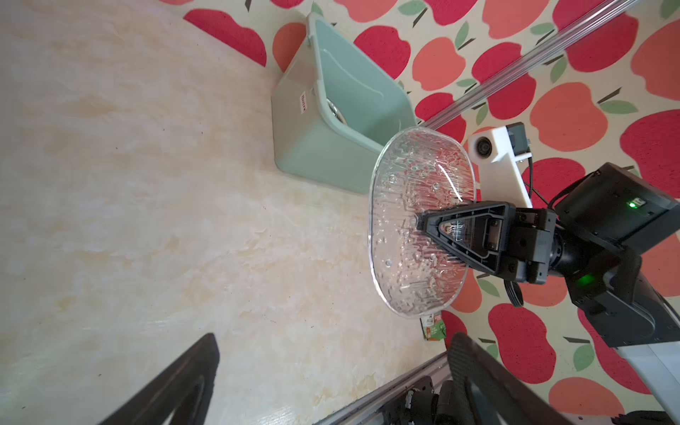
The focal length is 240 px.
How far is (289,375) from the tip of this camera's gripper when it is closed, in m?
0.37

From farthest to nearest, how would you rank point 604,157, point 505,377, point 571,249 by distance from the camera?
point 604,157, point 571,249, point 505,377

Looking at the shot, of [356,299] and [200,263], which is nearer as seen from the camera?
[200,263]

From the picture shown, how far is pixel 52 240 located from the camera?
0.26 meters

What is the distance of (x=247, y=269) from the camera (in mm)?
399

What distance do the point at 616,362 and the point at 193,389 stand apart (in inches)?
33.75

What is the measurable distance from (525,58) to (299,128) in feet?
2.46

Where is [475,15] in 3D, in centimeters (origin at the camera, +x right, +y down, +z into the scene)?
(35.5, -45.6, 59.8)

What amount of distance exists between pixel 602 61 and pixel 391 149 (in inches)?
32.76

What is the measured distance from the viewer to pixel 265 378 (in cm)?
36.2

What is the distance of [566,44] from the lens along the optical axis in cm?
66.0

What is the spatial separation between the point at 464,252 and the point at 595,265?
0.485 feet

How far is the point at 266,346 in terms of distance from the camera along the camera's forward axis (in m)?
0.38

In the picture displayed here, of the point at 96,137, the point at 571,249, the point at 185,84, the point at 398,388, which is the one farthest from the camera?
the point at 398,388

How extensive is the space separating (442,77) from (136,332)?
2.986ft

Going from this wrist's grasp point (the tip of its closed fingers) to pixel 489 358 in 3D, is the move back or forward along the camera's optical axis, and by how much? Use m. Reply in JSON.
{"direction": "back", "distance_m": 0.018}

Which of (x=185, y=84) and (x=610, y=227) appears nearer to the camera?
(x=610, y=227)

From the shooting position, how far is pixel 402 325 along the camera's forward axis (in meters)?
0.62

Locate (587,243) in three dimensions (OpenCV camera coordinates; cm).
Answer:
(26.5, 3.5, 24.8)

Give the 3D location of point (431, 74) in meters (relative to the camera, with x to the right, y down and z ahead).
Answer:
(0.298, -0.387, 0.734)

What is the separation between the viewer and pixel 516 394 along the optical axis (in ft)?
0.21

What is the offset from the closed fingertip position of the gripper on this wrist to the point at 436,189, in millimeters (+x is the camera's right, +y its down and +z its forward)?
(99, -68, 134)

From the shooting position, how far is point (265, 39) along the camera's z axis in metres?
0.56

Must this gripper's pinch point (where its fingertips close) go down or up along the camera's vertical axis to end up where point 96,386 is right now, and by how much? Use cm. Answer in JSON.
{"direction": "down", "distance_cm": 12.6}

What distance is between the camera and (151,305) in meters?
0.30

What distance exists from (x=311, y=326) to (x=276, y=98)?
1.512 feet

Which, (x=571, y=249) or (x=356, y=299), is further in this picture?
(x=356, y=299)
